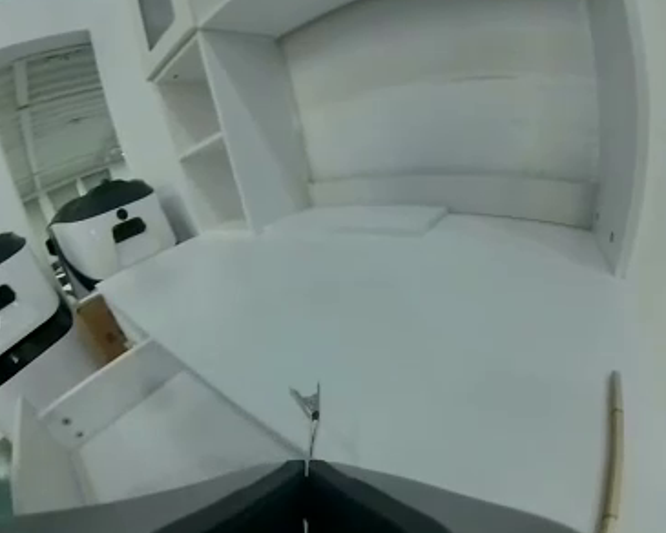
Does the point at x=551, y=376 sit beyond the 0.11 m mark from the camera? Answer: Yes
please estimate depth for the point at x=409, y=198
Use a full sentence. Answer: The camera is separated from the point at x=409, y=198 by 0.647 m.
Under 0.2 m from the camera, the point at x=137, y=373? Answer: No
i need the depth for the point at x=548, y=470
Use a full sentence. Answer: As far as I can tell, the point at x=548, y=470 is 0.103 m from the camera.
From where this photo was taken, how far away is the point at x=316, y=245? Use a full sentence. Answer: The estimated depth of the point at x=316, y=245 from the camera is 0.503 m.
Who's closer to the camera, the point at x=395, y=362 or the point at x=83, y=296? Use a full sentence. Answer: Of the two, the point at x=395, y=362 and the point at x=83, y=296, the one nearest the camera is the point at x=395, y=362.
